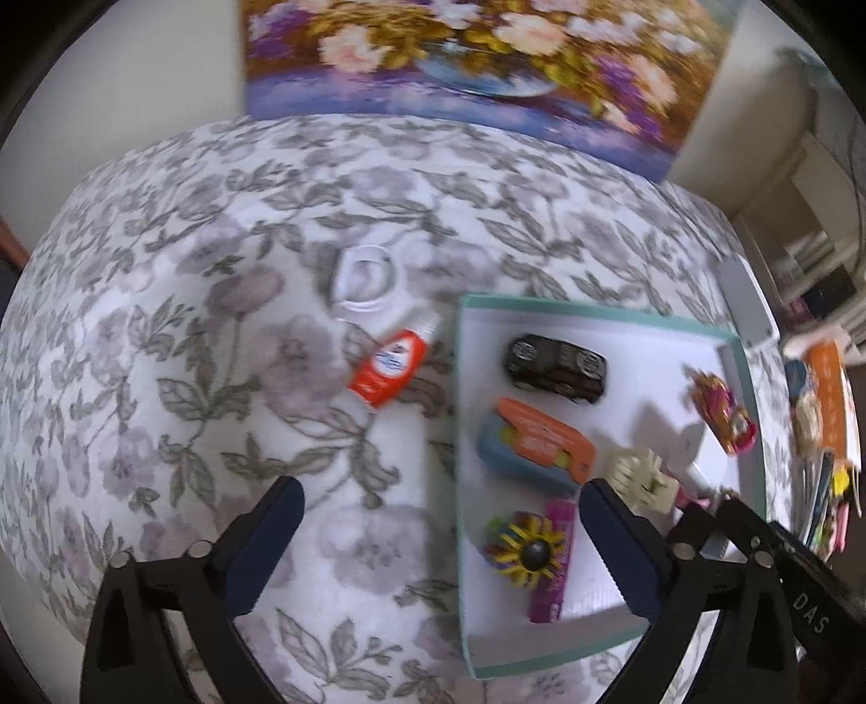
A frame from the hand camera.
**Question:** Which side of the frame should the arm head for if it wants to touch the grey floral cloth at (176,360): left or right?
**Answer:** Left

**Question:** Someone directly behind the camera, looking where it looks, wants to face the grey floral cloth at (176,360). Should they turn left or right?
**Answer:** Left

